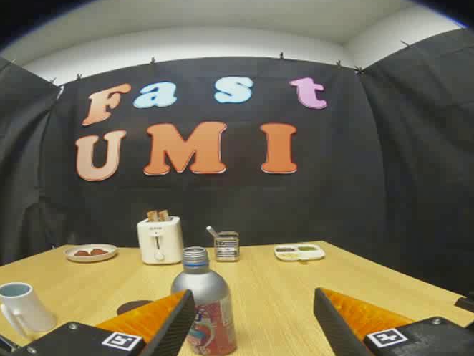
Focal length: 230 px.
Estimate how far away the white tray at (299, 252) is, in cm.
80.7
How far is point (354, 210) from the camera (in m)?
1.019
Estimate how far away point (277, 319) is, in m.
0.358
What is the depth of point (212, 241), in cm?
100.4
